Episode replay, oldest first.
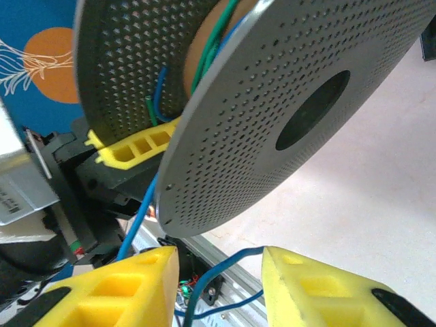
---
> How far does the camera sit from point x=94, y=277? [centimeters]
6.9 centimetres or so.
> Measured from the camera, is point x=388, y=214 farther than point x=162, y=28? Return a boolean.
true
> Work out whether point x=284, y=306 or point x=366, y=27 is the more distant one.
It's point x=366, y=27.
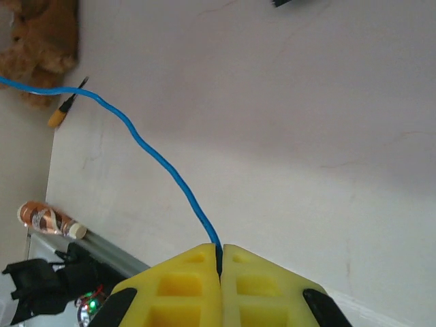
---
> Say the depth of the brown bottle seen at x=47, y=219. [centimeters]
57.1 centimetres, roughly.
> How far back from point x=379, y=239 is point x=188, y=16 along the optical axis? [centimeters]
Close to 15.3 centimetres.
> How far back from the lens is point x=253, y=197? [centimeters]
I'd estimate 34.1 centimetres.
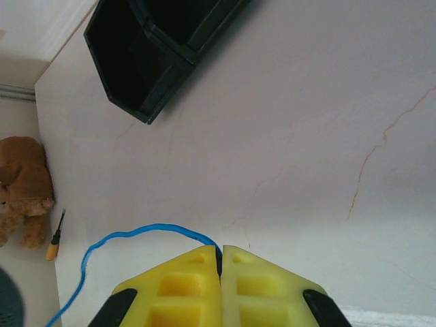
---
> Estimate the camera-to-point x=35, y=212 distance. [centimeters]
68.5 centimetres from the camera.
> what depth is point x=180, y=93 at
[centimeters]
40.1 centimetres from the camera.
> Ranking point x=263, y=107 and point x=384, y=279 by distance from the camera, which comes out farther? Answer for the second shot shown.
Point x=263, y=107 sits farther back.
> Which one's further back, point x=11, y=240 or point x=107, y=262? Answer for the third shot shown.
Point x=11, y=240 is farther.
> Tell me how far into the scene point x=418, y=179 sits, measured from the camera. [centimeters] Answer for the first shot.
33.0 centimetres from the camera.
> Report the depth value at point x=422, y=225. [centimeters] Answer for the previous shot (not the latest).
I'd estimate 24.4 centimetres.
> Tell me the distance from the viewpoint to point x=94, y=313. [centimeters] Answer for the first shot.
Approximately 6.0 centimetres.
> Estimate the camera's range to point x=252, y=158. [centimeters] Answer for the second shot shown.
Looks like 34.4 centimetres.
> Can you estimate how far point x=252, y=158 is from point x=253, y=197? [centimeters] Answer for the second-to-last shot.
Estimated: 4.9 centimetres.
